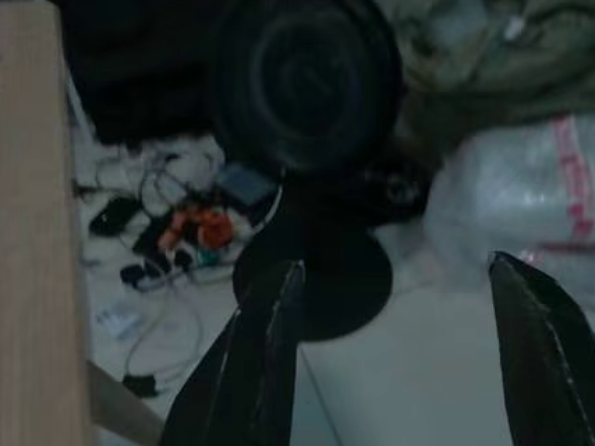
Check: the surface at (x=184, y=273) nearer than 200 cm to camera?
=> yes
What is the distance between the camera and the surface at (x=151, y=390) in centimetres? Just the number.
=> 97.4
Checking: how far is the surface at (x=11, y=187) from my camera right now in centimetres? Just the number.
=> 27.4
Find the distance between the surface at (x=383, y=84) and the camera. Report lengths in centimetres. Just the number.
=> 87.0
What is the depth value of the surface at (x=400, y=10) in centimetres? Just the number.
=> 108.4
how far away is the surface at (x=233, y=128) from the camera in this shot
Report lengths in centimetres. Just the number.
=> 81.0
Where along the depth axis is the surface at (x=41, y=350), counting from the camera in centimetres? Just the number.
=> 21.1
